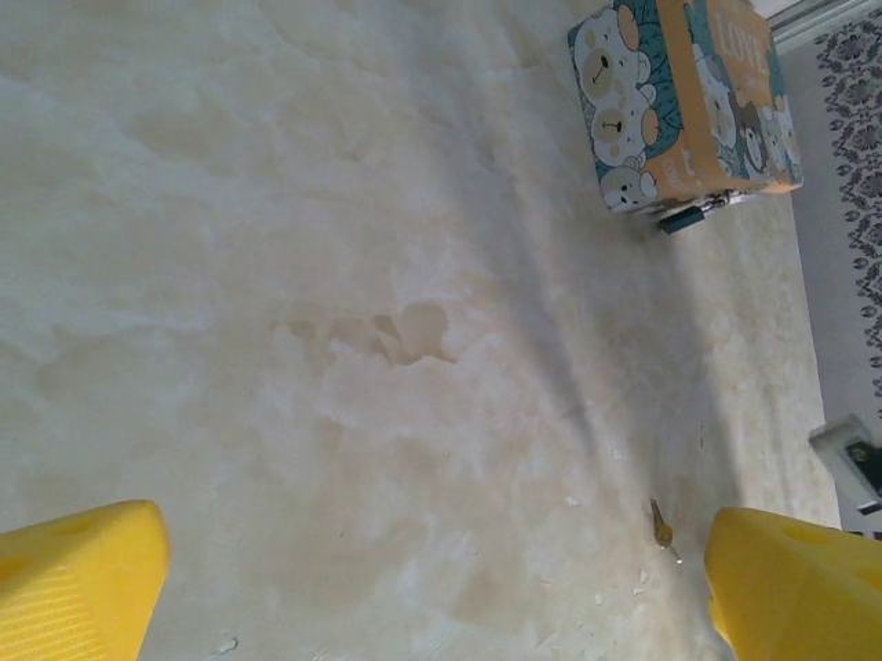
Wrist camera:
Q: alignment move for the orange bear-printed box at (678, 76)?
A: Translate 135 millimeters right and 70 millimeters up.
